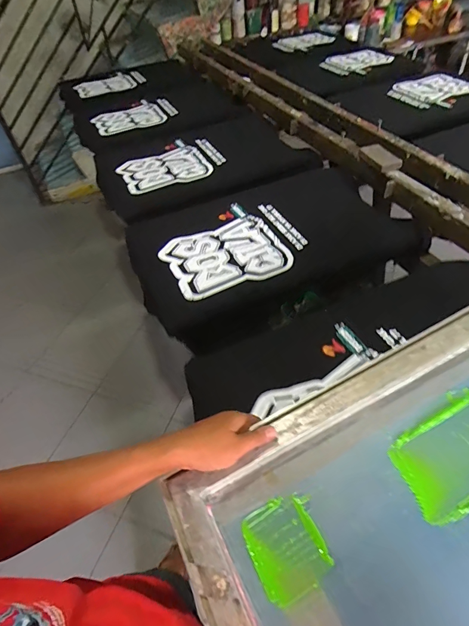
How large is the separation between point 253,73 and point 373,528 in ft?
5.445

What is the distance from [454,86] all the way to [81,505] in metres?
1.784

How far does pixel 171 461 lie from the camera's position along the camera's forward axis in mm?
423

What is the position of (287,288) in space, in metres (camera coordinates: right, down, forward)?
(0.111, -0.052, 0.786)

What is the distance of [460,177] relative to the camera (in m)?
0.937

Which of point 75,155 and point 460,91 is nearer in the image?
point 460,91

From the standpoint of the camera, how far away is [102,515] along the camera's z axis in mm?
1276

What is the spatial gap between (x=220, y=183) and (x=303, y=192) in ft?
0.857

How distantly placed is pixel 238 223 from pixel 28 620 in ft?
2.735

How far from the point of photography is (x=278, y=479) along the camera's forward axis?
45.4 cm

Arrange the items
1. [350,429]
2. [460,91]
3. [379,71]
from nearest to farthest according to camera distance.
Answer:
[350,429]
[460,91]
[379,71]

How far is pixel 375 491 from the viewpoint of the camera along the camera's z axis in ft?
1.419

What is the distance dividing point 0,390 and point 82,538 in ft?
2.657

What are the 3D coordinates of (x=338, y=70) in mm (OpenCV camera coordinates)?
(457, -1067, 1641)

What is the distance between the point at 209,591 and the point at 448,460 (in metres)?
0.303

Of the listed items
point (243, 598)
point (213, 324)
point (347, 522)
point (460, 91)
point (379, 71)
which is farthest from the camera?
point (379, 71)

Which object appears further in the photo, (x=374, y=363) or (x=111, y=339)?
(x=111, y=339)

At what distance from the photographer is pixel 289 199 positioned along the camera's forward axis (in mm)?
1120

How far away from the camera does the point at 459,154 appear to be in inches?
45.58

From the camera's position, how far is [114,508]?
1289 mm

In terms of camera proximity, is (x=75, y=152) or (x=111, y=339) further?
(x=75, y=152)

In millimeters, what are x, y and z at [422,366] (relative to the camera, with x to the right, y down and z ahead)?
(248, 70, 489)

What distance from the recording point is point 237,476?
18.16 inches
